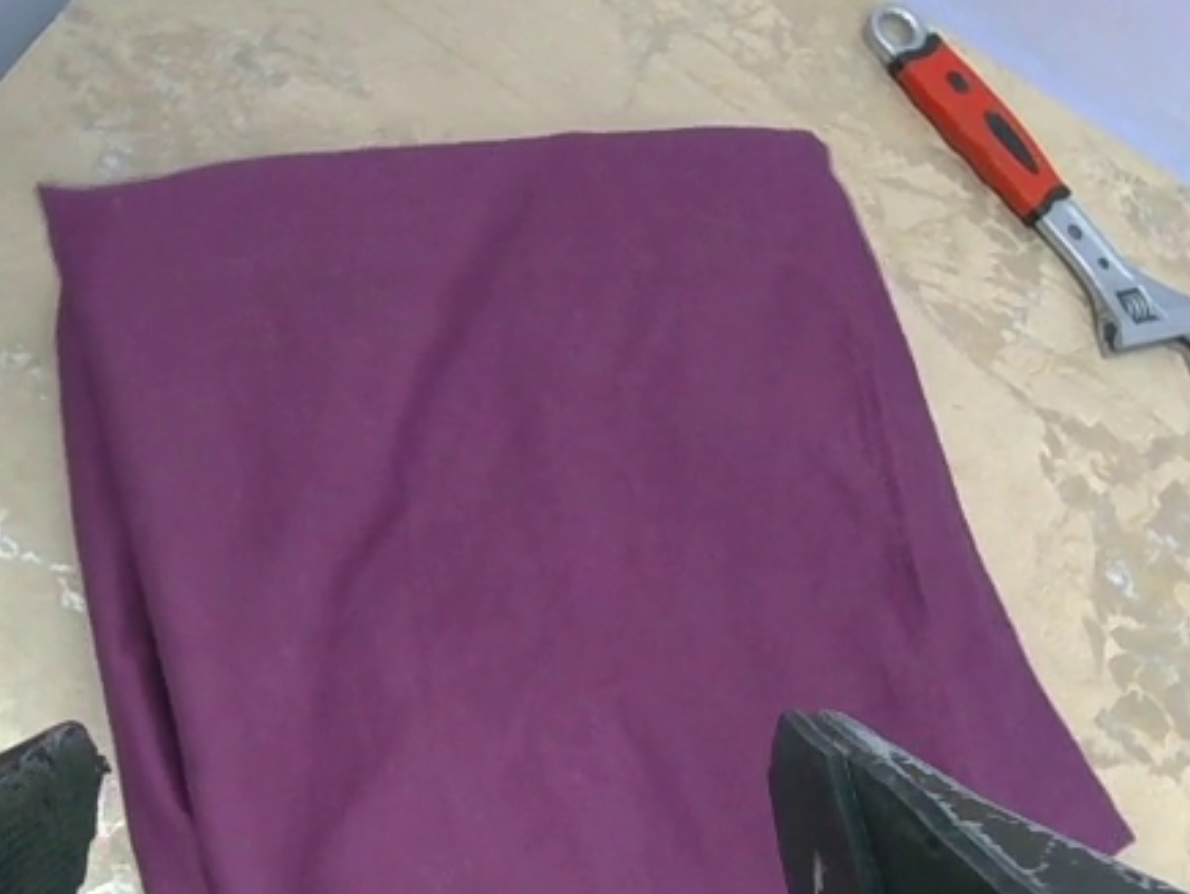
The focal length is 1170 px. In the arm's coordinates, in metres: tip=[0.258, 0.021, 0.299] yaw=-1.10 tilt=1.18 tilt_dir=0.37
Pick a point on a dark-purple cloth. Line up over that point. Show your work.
Dark-purple cloth: pixel (517, 514)
Where the gripper would land: (311, 851)
Offset right in the image: about 0.066 m
Offset up in the image: about 0.114 m
Image right, in the arm's axes = (cos(yaw), sin(yaw)) = (cos(-1.10), sin(-1.10)) = (0.454, -0.891)
Image up, in the arm's axes = (-sin(yaw), cos(yaw)) = (0.891, 0.454)
Move = offset right * image right + offset up * image up = 0.066 * (0.454, -0.891) + 0.114 * (0.891, 0.454) = (0.132, -0.007) m
New position = tip + move = (0.258, 0.021) + (0.132, -0.007) = (0.390, 0.014) m
Length of the move = sqrt(0.132^2 + (-0.007)^2) = 0.132 m
Lined up to begin with (within 0.02 m)? 0.132 >= 0.02, so no
